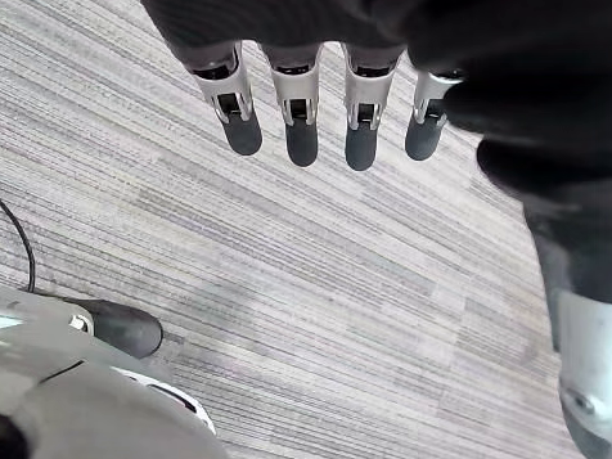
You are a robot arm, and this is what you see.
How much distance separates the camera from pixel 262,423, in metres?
0.610 metres

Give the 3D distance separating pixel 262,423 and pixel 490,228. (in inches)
22.9 inches

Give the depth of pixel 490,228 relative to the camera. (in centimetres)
79.3 centimetres

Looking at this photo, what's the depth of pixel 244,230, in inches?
25.2 inches

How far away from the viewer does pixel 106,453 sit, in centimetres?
14.6 centimetres

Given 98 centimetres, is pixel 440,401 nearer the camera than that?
yes

